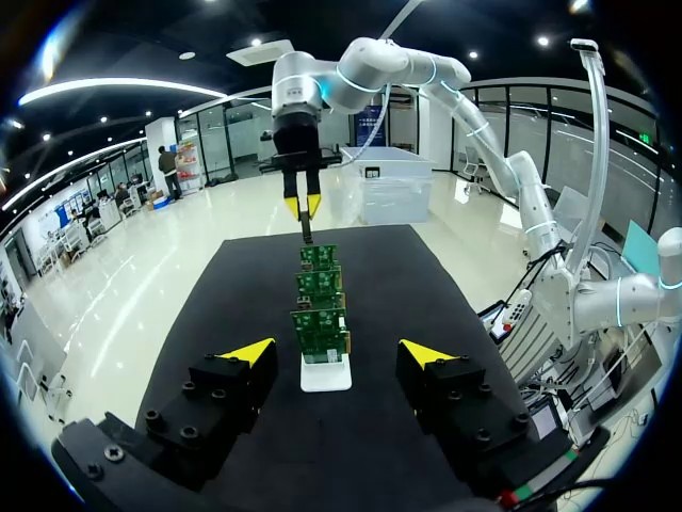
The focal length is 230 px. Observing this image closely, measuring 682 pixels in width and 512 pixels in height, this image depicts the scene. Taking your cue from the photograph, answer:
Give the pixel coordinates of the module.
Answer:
(308, 227)

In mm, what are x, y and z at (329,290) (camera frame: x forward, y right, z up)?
(332, -20, -46)

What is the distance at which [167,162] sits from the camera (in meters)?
3.763

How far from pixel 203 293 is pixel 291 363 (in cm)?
33.0

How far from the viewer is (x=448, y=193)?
12.748 feet

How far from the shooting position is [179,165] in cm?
429.7

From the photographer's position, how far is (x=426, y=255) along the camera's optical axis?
0.626 meters

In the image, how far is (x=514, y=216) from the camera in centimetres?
308.1

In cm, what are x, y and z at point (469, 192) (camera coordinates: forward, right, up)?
(406.4, 266.4, 142.0)

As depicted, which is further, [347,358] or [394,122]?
[394,122]

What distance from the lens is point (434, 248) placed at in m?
2.198

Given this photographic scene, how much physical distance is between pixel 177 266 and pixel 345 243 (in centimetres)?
234.9

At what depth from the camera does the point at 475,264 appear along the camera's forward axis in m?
1.932

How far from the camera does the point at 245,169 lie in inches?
192.64

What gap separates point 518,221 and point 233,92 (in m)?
6.736

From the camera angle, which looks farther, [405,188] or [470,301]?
[405,188]

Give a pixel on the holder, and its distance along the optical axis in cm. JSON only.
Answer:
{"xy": [325, 376], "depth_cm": 32.4}

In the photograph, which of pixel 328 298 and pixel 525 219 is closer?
pixel 328 298

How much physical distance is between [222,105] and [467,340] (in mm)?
6452
